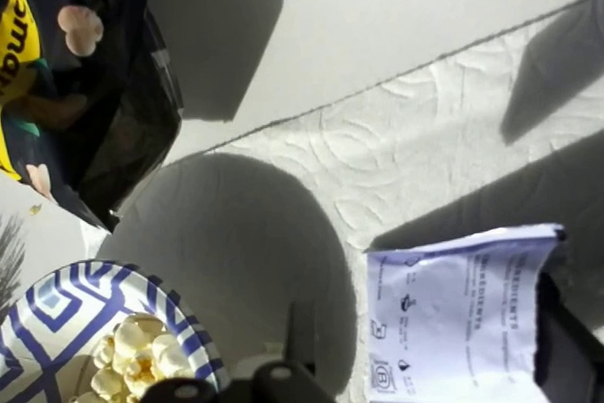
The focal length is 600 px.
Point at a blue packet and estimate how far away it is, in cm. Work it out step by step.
Location: (458, 334)
Edges: (367, 322), (536, 326)
Span in pixels = sqrt((536 - 367)**2 + (326 - 322)**2) = 169 px
Real span ~ 5.2 cm
Depth = focal length * real span / span in pixels = 600 * 5.2 / 169 = 18.5 cm
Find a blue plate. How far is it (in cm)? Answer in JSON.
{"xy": [28, 374], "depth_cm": 28.8}
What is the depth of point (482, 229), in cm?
21.3
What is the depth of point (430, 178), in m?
0.23
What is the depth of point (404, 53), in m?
0.23
